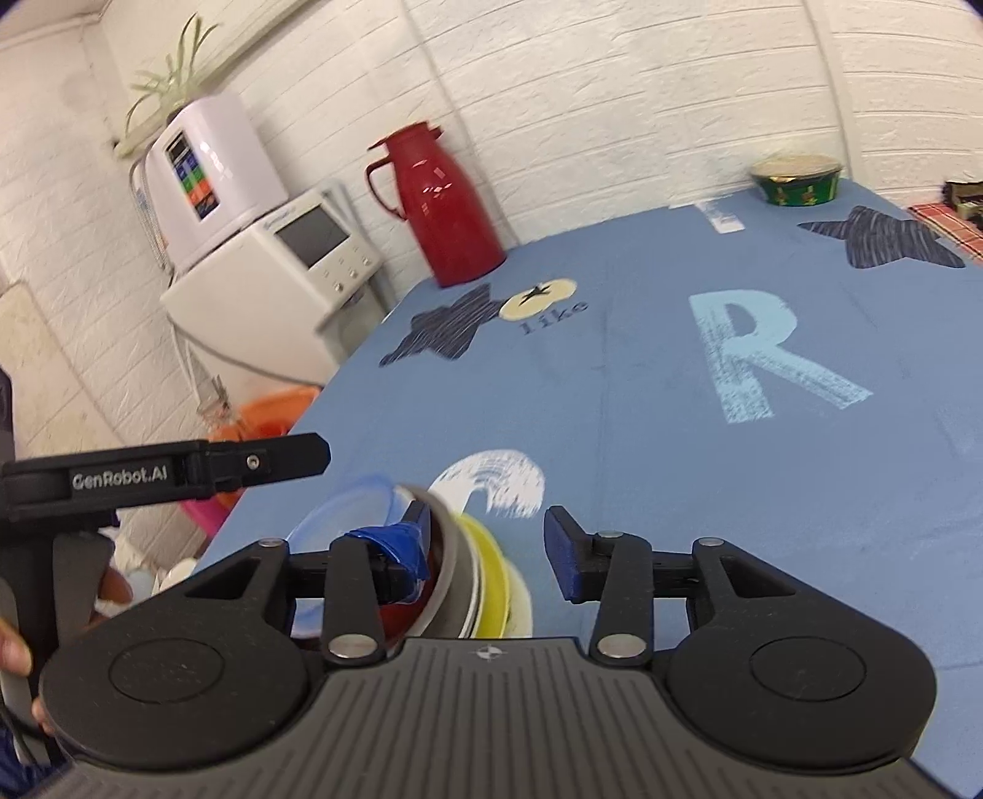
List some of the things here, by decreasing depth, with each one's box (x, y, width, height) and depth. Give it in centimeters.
- orange plastic container: [208, 387, 113, 123]; 94.5 cm
- red pitcher: [366, 122, 140, 165]; 73.8 cm
- white water dispenser: [146, 93, 142, 183]; 65.8 cm
- green round tin: [750, 155, 92, 52]; 49.1 cm
- yellow bowl: [460, 514, 51, 125]; 22.5 cm
- gray bowl: [402, 486, 79, 153]; 20.4 cm

